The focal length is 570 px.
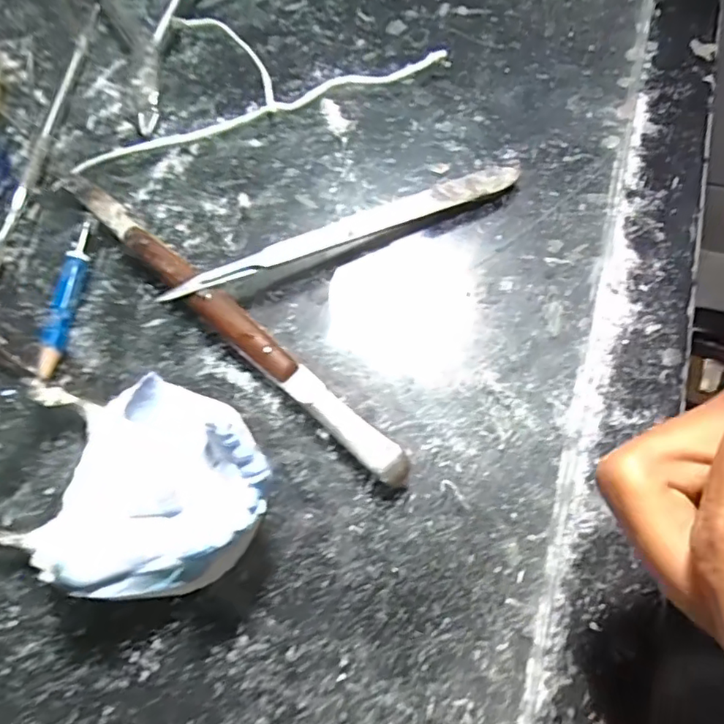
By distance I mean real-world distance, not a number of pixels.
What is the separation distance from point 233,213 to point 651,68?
18.7cm

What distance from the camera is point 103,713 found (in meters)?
0.157

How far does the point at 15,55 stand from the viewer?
257mm

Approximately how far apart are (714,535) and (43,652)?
17.3cm

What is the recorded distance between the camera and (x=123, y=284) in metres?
0.211

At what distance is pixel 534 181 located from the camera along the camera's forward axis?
0.220 m

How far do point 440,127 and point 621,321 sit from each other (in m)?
0.105

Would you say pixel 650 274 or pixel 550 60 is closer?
pixel 650 274

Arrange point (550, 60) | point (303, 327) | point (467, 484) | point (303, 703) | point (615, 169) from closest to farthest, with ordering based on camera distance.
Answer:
point (303, 703), point (467, 484), point (303, 327), point (615, 169), point (550, 60)

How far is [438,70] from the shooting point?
9.64 inches

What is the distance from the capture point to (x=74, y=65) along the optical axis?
25.4 centimetres

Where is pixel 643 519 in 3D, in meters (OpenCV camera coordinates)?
(0.058, 0.033, 0.118)

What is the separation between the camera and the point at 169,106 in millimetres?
243

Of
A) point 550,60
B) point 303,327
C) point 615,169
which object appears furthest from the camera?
point 550,60

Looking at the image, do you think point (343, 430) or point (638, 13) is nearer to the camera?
point (343, 430)

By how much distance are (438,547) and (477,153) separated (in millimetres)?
150

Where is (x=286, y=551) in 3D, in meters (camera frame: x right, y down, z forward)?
(-0.023, 0.057, 0.172)

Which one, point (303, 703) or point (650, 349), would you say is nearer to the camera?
point (303, 703)

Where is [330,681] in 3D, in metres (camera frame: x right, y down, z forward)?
(-0.009, 0.088, 0.157)

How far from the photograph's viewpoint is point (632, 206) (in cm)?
21.8

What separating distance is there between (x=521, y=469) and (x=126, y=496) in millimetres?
120

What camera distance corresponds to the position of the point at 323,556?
0.560 ft

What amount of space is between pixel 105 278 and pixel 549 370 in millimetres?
162
